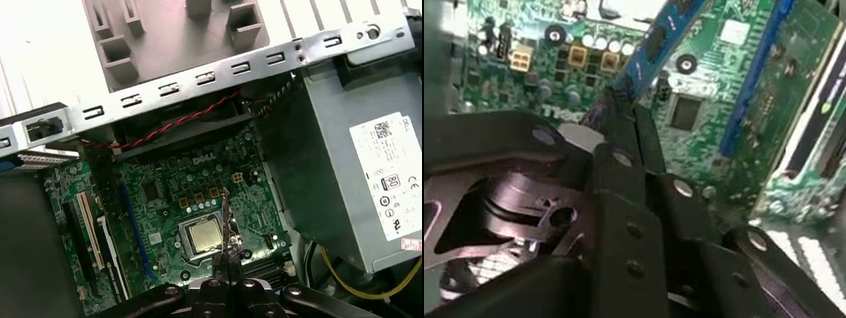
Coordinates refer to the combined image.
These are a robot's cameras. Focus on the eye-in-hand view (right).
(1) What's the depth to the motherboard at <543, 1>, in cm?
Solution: 28.1
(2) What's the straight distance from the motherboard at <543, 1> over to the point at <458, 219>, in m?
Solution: 0.197
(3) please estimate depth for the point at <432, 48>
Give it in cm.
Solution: 26.0
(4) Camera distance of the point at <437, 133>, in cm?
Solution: 9.8
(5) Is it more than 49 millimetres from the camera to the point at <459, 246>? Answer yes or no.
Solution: yes
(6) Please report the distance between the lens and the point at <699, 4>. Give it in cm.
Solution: 17.0
